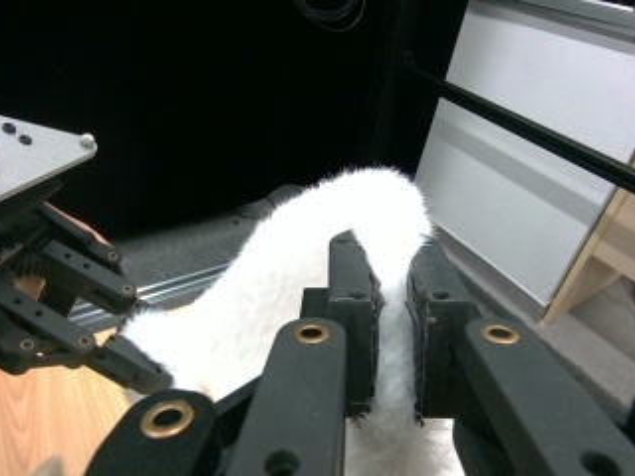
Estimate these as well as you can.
Estimate, in the real 3D scene, the distance from point x=606, y=225 to point x=131, y=112.

They're about 1.42 m apart.

distance point x=332, y=54 and point x=524, y=371

Roughly 1.58 m.

Could you estimate how far point x=215, y=76 is from the camera?

The camera is 1.35 m from point x=215, y=76.

At what distance from the camera does point x=606, y=225 appear?

Maybe 1.20 m.

Can you tell how far point x=201, y=34 is from the camera?

The camera is 1.25 m from point x=201, y=34.

How far is point x=524, y=371 from where the picture was taken?

About 0.06 m.

How far is point x=332, y=54 from me, looking through this camera?

1.49 m or so.

